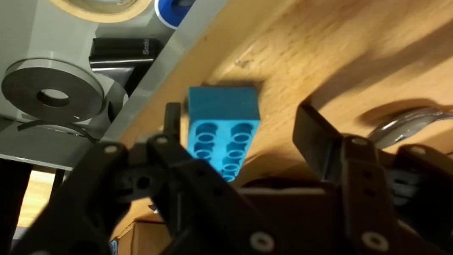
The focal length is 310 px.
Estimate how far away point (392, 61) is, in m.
0.139
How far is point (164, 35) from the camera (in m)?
0.358
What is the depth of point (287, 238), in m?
0.078
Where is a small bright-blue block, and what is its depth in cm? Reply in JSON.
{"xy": [223, 107], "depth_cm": 14.0}
